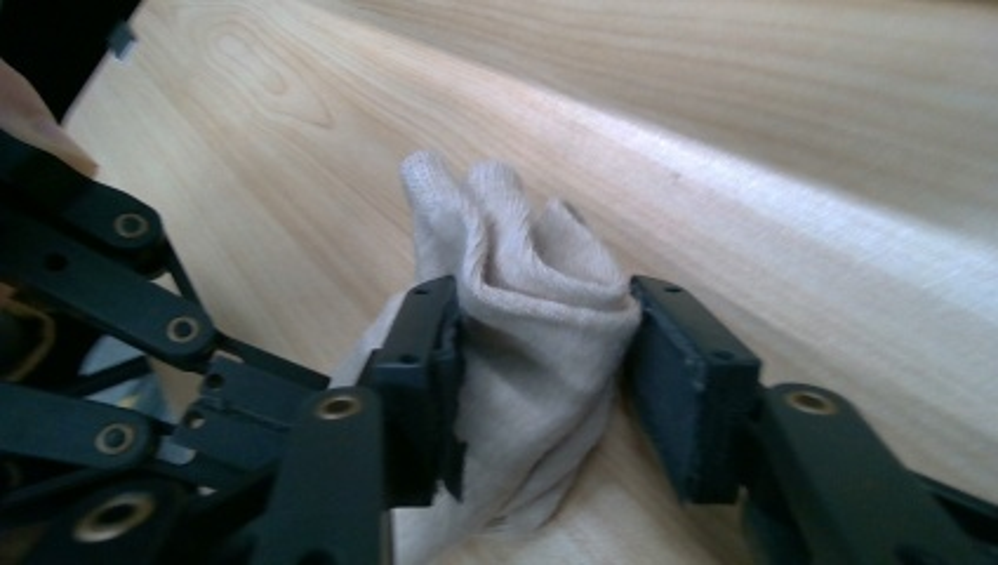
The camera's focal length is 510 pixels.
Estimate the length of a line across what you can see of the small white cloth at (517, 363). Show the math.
Actual span ≈ 6.1 cm
Edges: (513, 531), (522, 199)
Span in pixels = √((522 - 513)² + (531 - 199)²) = 332 px
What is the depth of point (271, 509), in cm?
5.0
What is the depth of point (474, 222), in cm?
8.9
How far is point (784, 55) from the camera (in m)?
0.115
